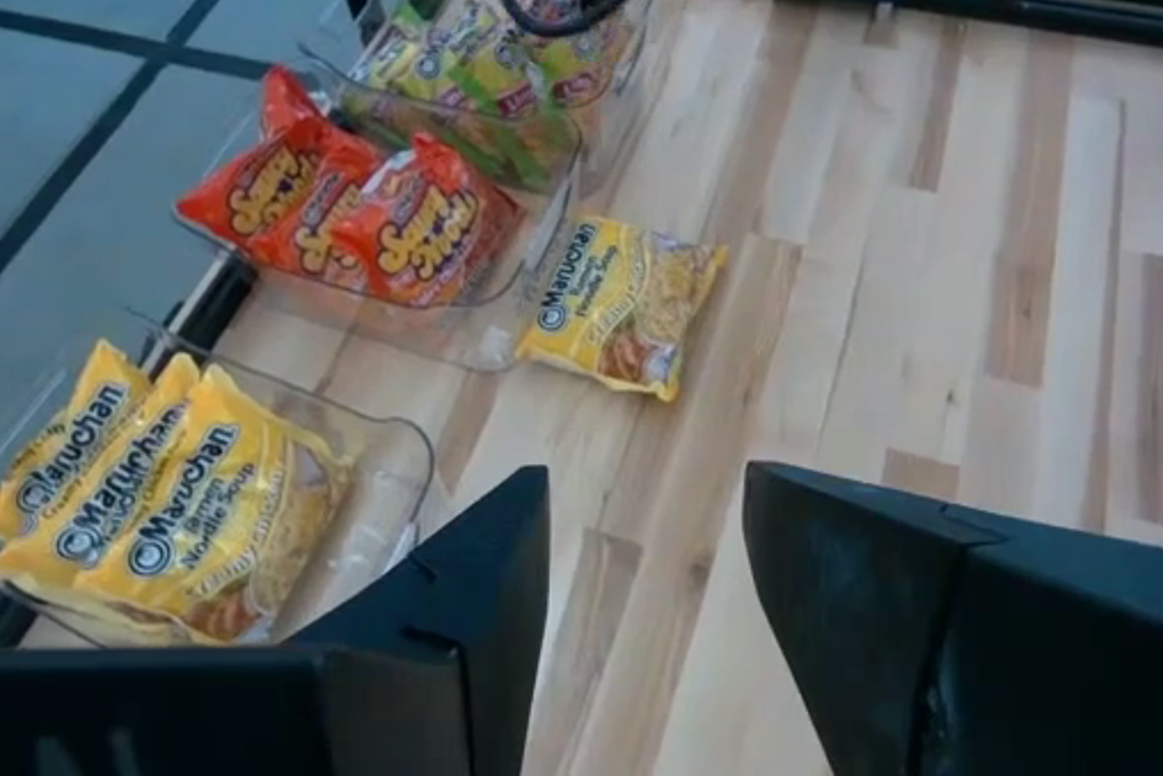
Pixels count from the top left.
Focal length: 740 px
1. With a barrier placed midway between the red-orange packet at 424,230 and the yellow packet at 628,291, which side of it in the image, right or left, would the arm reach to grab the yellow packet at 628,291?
right
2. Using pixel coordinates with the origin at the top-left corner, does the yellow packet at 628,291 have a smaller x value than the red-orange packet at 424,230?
no
